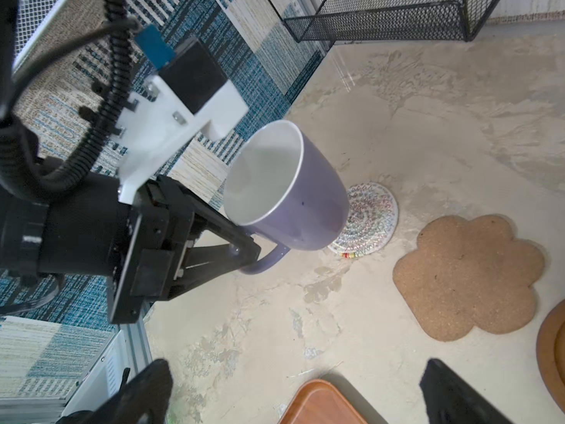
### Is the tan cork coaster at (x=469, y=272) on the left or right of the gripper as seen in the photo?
Right.

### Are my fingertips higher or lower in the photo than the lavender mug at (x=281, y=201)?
Lower.

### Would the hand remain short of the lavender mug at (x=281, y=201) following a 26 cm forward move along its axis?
No.

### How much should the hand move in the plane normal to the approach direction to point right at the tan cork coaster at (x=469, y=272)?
Right by 17.0 cm, down by 6.3 cm.

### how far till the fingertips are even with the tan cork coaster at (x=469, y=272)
14.5 cm.

